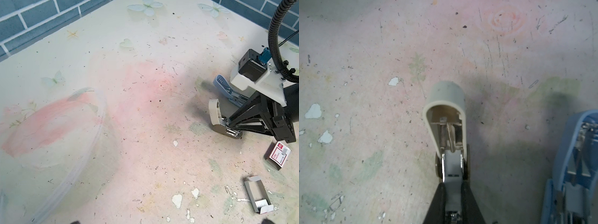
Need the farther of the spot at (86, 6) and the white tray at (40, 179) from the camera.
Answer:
The spot at (86, 6).
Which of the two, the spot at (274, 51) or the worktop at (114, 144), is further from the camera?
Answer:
The worktop at (114, 144).
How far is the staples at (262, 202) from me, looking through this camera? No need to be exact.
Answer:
29 centimetres.
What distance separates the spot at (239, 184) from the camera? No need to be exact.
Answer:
31 centimetres.
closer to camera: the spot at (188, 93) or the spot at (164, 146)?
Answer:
The spot at (164, 146).
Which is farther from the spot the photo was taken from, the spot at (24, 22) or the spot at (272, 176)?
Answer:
The spot at (24, 22).
